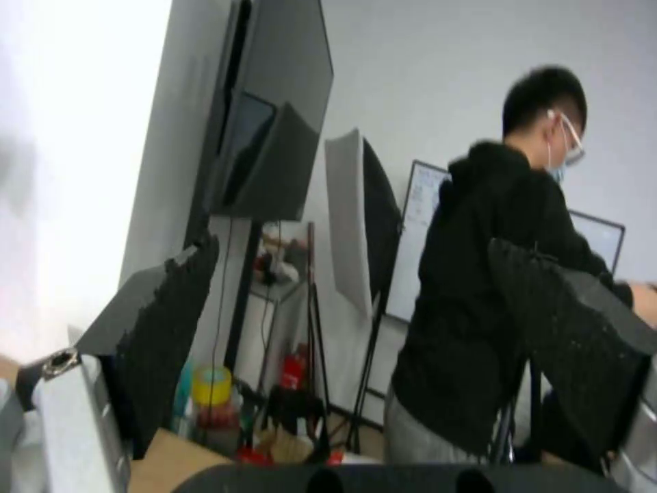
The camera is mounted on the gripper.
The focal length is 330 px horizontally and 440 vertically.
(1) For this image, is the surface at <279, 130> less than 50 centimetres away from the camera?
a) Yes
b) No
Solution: b
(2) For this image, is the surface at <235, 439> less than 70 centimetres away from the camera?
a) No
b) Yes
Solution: a
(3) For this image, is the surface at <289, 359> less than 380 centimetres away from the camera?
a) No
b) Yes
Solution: b
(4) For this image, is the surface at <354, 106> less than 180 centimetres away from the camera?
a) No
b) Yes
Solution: a
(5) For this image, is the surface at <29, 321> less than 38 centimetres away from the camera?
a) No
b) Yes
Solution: a
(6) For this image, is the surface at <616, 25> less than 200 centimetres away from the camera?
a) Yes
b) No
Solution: b
